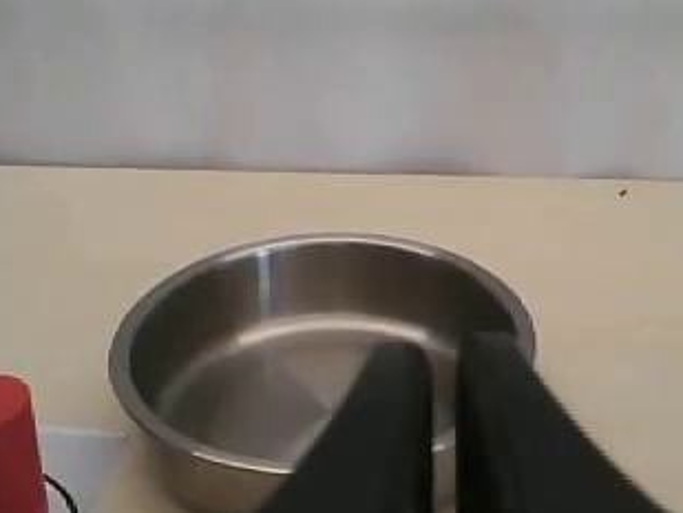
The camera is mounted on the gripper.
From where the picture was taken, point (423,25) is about 65.8 centimeters away.
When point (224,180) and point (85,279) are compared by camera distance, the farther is point (224,180).
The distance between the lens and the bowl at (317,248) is 54.8 centimeters.
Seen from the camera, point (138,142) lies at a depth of 72.6 centimeters.
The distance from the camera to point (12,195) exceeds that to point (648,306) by 13.5 centimeters.
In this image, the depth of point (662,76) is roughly 65.8 centimeters.
